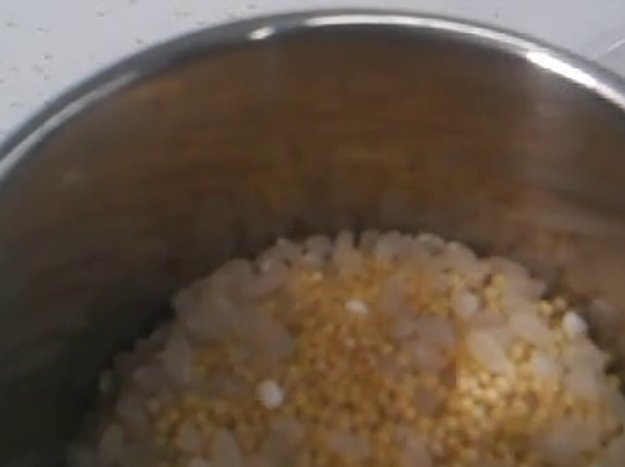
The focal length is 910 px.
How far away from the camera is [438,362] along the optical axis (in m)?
0.10

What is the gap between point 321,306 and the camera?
0.11 metres

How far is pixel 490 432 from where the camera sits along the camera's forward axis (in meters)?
0.09

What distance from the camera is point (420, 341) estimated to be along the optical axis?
102 mm

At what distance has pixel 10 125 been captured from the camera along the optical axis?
0.872ft

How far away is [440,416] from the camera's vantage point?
0.09 m

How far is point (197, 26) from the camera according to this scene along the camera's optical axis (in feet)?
0.99

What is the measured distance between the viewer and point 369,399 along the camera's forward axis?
94 mm

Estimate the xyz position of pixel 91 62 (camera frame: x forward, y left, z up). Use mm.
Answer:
(287, 70, 54)

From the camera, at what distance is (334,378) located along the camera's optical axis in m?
0.10
